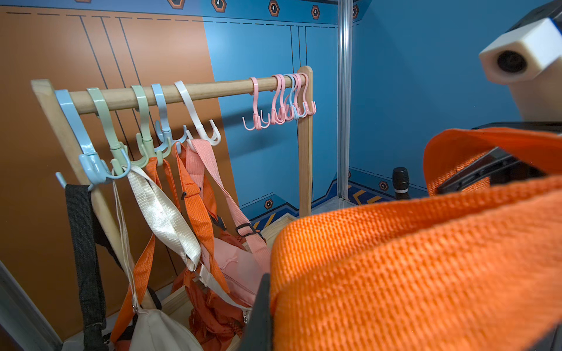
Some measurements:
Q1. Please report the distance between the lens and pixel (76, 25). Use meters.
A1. approximately 0.437 m

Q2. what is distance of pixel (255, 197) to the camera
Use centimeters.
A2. approximately 82.0 cm

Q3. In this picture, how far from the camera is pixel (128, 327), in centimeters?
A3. approximately 36.1 cm

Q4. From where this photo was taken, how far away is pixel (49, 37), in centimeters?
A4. approximately 42.0 cm

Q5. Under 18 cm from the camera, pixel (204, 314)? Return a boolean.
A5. false

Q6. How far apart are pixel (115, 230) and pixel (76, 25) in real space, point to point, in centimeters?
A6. approximately 45.3 cm

